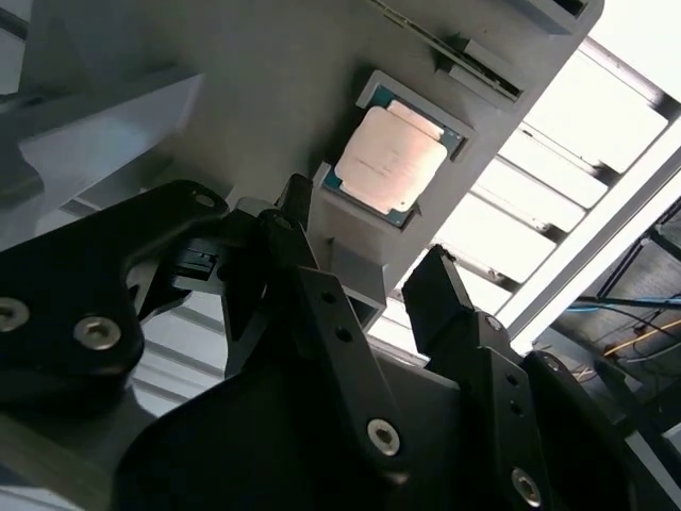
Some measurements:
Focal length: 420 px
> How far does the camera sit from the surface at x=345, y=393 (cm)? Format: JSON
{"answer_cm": 6.6}
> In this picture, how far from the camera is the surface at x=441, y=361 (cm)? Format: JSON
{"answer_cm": 11.4}
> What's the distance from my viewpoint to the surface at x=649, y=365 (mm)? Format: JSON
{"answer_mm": 1363}
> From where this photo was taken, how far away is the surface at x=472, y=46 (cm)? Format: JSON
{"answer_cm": 16.6}
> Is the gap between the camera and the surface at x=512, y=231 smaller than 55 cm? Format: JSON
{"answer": true}
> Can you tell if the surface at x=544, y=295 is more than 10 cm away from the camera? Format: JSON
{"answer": true}
